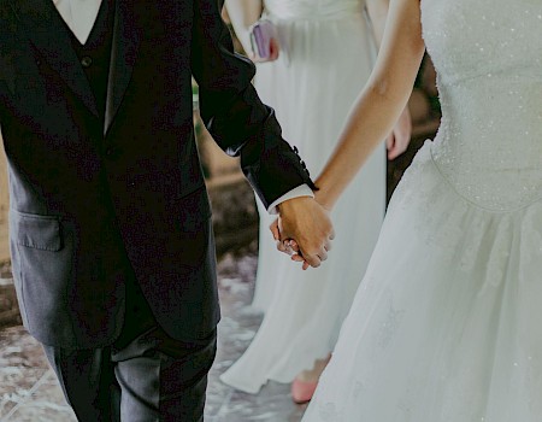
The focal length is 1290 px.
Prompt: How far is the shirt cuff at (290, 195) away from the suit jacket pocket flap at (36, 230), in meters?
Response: Approximately 0.464 meters.

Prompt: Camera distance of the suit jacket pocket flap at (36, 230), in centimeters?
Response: Depth: 226.6 centimeters.

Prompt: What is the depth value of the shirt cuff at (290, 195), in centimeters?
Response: 237.3 centimeters.

